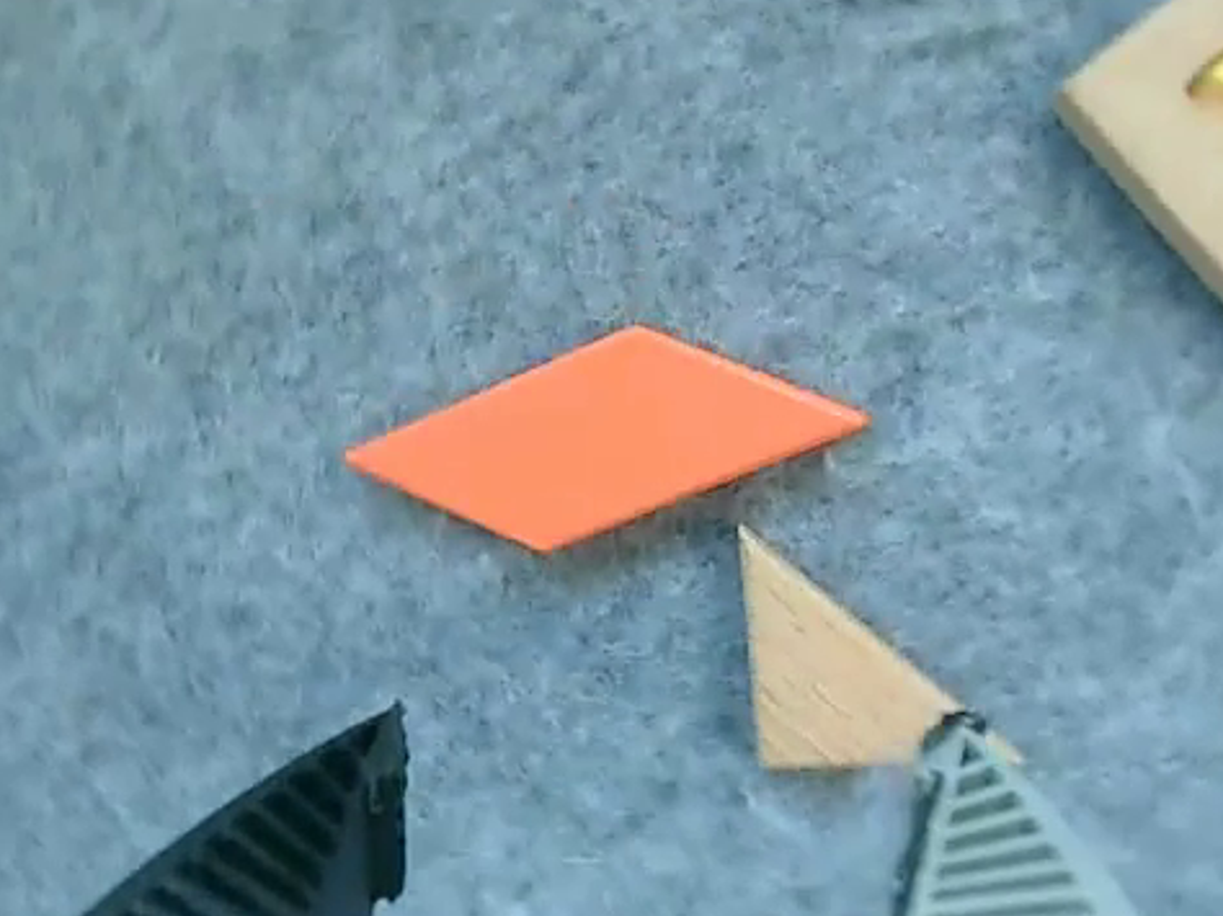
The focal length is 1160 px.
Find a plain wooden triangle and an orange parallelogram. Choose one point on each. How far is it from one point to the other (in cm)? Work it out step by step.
Plain wooden triangle: at (824, 669), depth ≈ 16.4 cm
Orange parallelogram: at (605, 432), depth ≈ 16.6 cm
Gap across the image ≈ 4.5 cm
Depth gap = 16.6 - 16.4 = 0.2 cm
Straight-line distance = √(gap across the image² + depth gap²) = √(4.5² + 0.2²) = 4.5 cm
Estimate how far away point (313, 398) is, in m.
0.19
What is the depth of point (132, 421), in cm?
19.9
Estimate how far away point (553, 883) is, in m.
0.19
